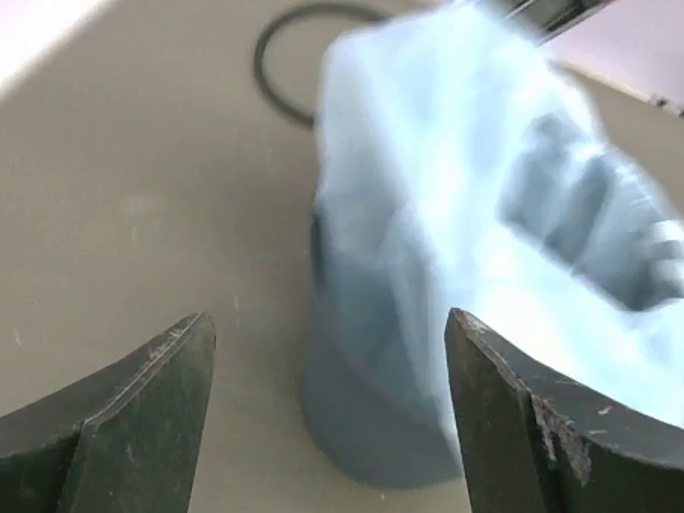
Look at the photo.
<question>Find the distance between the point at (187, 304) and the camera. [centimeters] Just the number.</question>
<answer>50.4</answer>
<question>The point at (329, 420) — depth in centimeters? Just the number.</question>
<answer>41.0</answer>
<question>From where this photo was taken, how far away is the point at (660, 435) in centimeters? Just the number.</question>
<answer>7.6</answer>
